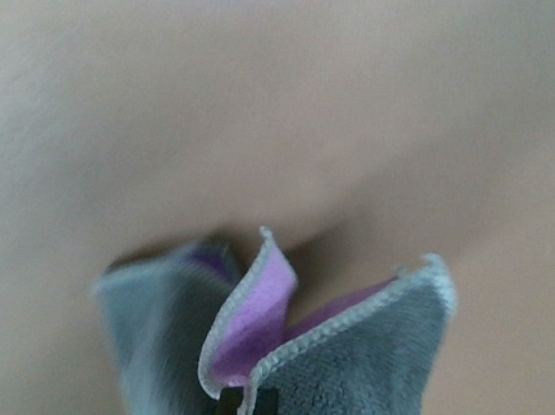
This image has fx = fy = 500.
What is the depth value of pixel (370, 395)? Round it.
~17 cm
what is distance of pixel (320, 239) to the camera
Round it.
~27 cm
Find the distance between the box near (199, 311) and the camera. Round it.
I can't spot any box.
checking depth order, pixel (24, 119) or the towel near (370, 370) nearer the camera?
The towel near (370, 370)
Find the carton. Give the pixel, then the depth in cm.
I can't see the carton here.
